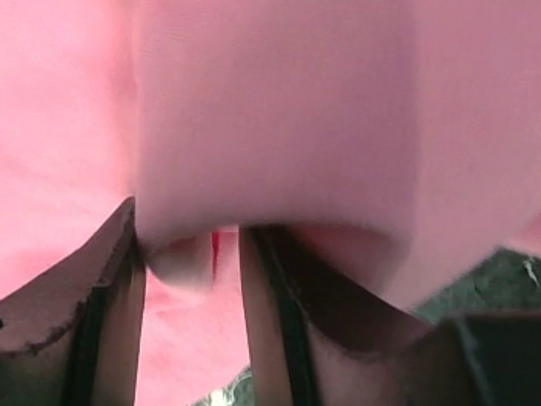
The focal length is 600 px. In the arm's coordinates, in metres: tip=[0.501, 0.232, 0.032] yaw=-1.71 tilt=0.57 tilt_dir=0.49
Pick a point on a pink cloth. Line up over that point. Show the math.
Pink cloth: pixel (385, 31)
Going straight down, the gripper lands at: (191, 212)
Offset right in the image ~ 0.041 m
Offset up in the image ~ 0.051 m
Image right, in the arm's axes = (cos(yaw), sin(yaw)) = (cos(-1.71), sin(-1.71)) = (-0.139, -0.990)
Image up, in the arm's axes = (-sin(yaw), cos(yaw)) = (0.990, -0.139)
Move = offset right * image right + offset up * image up = 0.041 * (-0.139, -0.990) + 0.051 * (0.990, -0.139) = (0.045, -0.048) m
Target = tip + move = (0.501, 0.232) + (0.045, -0.048) = (0.546, 0.184) m
Distance to move = sqrt(0.045**2 + (-0.048)**2) = 0.066 m
Already lined up (within 0.02 m)? 0.066 >= 0.02, so no
